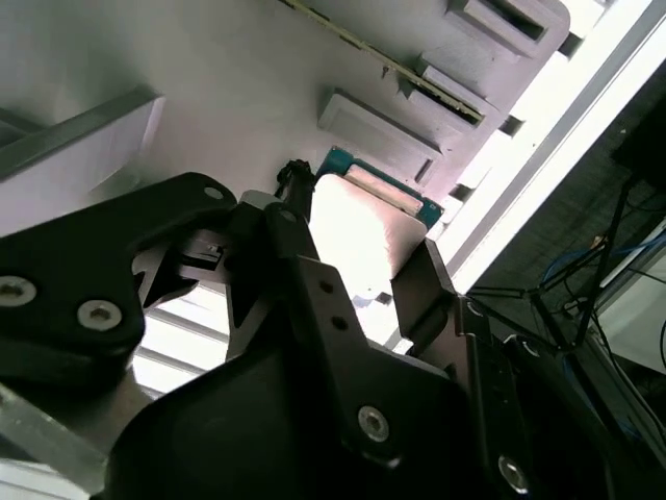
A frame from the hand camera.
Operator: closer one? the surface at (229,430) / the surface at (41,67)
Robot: The surface at (229,430)
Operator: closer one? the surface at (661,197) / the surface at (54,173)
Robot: The surface at (54,173)
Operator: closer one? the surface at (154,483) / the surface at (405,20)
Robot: The surface at (154,483)
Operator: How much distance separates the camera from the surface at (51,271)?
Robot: 2.6 inches
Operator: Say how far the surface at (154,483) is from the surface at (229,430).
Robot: 0.5 inches
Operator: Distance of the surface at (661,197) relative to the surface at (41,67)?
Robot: 53.5 inches
